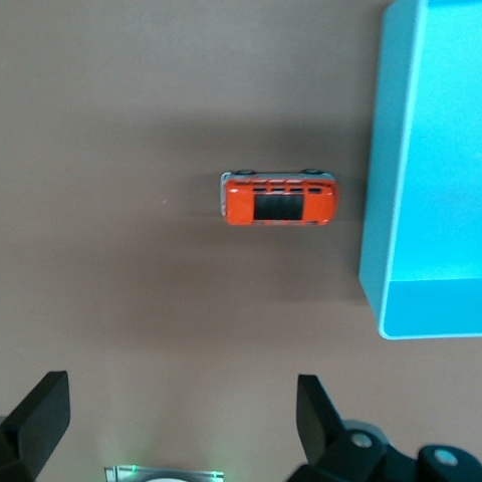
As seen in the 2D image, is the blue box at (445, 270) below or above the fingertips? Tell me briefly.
The blue box at (445, 270) appears above the fingertips in the 2D image.

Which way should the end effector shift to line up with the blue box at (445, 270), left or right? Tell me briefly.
For the blue box at (445, 270), it's right.

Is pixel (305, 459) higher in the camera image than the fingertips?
No.

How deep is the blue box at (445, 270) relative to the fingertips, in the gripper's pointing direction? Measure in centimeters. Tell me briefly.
Still 30.1 cm.

